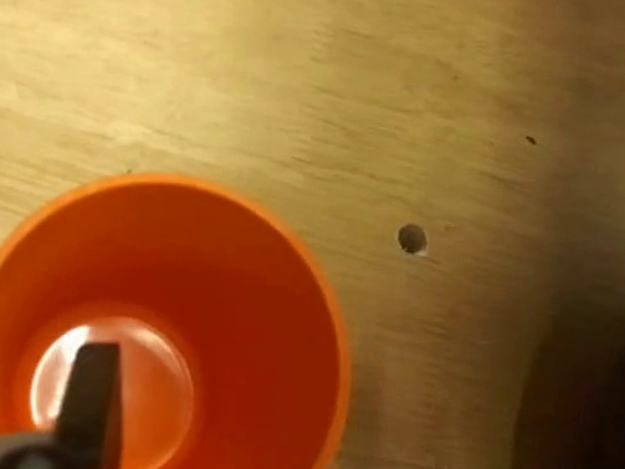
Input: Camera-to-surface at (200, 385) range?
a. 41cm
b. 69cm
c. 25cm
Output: c.
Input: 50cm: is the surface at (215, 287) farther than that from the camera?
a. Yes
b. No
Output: b.
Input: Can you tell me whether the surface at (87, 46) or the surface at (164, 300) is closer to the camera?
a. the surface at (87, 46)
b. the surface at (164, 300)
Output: b.
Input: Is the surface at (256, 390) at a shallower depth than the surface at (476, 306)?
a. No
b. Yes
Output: b.
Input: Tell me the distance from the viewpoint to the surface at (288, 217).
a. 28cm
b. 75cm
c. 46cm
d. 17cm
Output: a.
